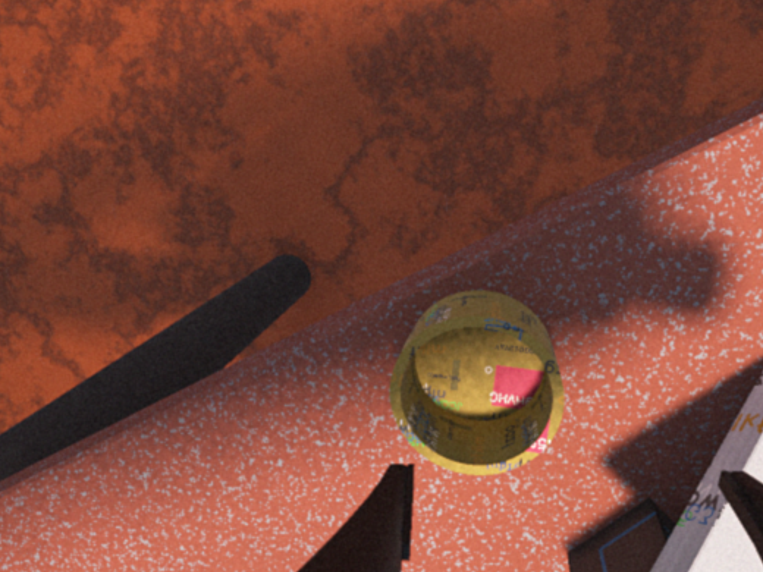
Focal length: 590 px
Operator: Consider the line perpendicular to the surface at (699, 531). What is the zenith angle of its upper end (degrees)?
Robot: 90 deg
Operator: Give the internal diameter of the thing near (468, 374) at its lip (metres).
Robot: 0.048 m
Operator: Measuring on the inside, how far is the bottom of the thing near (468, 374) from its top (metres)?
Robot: 0.028 m
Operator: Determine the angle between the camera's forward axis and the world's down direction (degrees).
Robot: 20 deg
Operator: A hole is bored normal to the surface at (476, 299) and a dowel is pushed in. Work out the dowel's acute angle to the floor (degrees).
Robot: 2 deg
